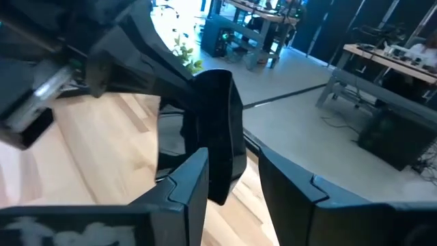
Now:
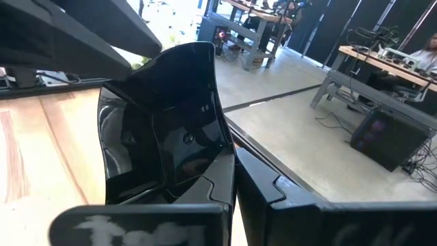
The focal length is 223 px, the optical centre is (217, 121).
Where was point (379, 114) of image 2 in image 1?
[386, 112]
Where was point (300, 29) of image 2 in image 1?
[304, 28]
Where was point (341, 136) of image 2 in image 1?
[348, 135]
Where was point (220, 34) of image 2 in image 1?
[224, 36]
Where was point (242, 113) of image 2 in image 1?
[247, 114]
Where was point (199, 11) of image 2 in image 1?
[202, 14]
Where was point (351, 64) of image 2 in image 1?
[357, 63]
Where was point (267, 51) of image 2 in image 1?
[271, 51]
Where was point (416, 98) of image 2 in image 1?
[424, 95]
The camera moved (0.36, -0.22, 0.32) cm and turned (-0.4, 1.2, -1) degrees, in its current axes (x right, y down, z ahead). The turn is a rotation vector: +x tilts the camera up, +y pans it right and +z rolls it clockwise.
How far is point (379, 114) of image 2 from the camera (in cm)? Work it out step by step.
Match in image 1: (386, 112)
Lens distortion: small
Without the rotation = (386, 112) rotated by (0.4, -1.2, 1) degrees = (379, 113)
Parallax in y = 113 − 114 = -1 px, too small to triangulate
Depth ≈ 220.8 cm
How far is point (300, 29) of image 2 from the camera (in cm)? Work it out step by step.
Match in image 1: (304, 28)
Lens distortion: small
Without the rotation = (304, 28) rotated by (0.4, -1.2, 1) degrees = (301, 28)
Parallax in x = 301 − 300 = 1 px, too small to triangulate
Depth ≈ 473.6 cm
